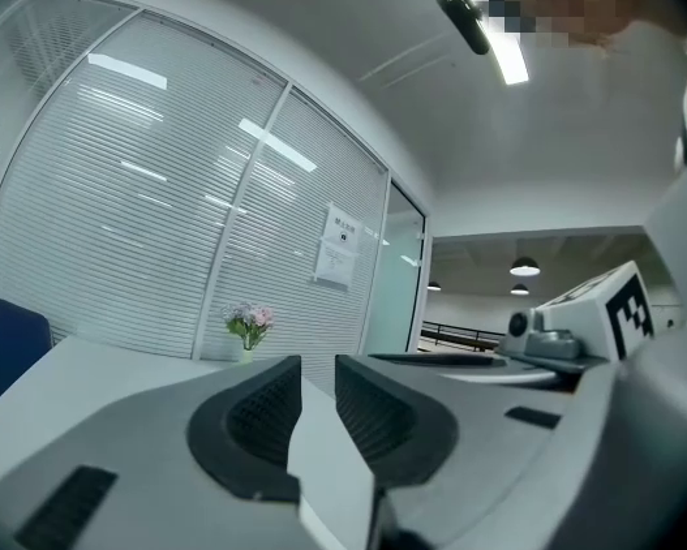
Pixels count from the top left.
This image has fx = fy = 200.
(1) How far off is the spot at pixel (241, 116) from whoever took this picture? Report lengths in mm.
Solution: around 723 millimeters
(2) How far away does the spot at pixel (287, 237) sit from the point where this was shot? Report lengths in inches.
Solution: around 38.5 inches
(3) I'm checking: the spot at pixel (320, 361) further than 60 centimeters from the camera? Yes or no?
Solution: yes
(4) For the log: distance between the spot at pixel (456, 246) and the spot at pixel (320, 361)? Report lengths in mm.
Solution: around 4586 millimeters
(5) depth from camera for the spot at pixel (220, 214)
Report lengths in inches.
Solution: around 28.7 inches
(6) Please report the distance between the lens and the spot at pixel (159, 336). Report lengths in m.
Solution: around 0.575 meters
